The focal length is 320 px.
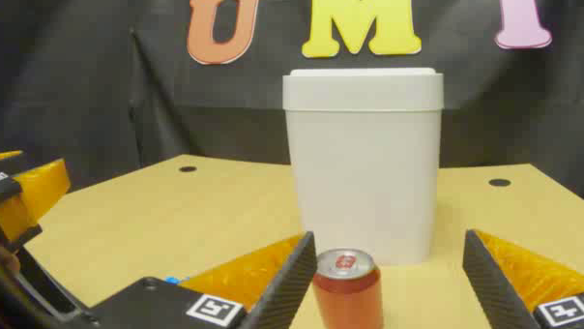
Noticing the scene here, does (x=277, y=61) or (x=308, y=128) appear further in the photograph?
(x=277, y=61)

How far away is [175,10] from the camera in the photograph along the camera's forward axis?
3.232ft

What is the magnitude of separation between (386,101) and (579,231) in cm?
41.9

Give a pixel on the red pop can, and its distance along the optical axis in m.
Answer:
[347, 293], 0.268 m

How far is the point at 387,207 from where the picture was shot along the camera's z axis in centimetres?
38.2

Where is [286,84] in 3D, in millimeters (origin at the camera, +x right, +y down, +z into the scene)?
(-9, -111, 378)

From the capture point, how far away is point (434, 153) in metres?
0.34

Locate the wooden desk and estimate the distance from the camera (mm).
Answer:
[159, 218], 636 mm

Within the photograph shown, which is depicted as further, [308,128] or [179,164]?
[179,164]

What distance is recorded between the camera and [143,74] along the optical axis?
107.3 centimetres

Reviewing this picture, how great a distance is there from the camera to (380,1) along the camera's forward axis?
0.72 meters

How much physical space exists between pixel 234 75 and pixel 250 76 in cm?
6.2

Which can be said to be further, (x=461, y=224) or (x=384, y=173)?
(x=461, y=224)

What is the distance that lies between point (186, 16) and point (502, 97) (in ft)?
3.63

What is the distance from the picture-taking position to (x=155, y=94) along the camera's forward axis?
109.2 cm

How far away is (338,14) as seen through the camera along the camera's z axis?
783 millimetres

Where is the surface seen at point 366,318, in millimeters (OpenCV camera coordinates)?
(59, 186, 281)

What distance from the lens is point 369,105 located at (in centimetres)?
34.0

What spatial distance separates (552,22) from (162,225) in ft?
3.67
